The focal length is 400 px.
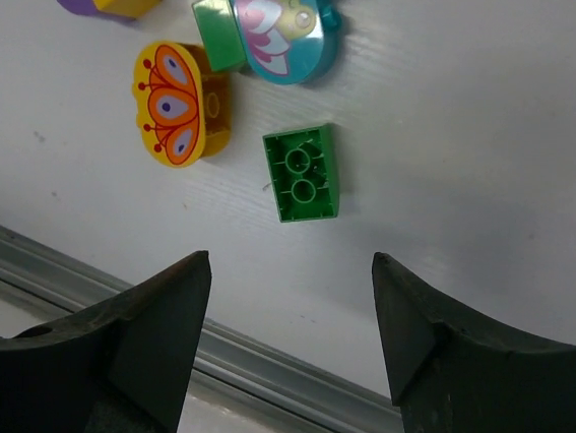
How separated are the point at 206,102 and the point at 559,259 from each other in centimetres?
20.1

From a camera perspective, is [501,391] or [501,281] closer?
[501,391]

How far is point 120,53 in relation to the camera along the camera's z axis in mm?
235

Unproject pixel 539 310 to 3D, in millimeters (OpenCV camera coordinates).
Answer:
(139, 52, 213)

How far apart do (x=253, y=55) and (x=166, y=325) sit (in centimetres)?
12.9

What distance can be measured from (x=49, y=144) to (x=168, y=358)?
0.740 feet

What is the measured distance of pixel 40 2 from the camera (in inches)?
9.41

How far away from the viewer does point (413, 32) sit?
0.19 m

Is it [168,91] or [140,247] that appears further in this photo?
[140,247]

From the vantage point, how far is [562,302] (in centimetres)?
20.8

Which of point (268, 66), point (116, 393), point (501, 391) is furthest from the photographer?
point (268, 66)

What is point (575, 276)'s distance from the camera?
0.661 feet

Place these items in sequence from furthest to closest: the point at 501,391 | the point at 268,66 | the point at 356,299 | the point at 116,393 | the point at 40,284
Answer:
the point at 40,284 > the point at 356,299 > the point at 268,66 > the point at 116,393 > the point at 501,391

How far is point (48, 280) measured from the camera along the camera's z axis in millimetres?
329

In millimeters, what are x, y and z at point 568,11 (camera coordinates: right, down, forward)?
(123, -90, 166)

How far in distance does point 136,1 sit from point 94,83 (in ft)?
0.21

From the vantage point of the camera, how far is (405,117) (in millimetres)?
201

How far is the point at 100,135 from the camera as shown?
0.847ft

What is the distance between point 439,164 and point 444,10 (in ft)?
0.24

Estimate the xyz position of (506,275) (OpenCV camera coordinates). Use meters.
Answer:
(0.119, 0.033, 0.212)

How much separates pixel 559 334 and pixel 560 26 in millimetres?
160

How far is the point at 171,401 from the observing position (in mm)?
111

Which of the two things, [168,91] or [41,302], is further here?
[41,302]
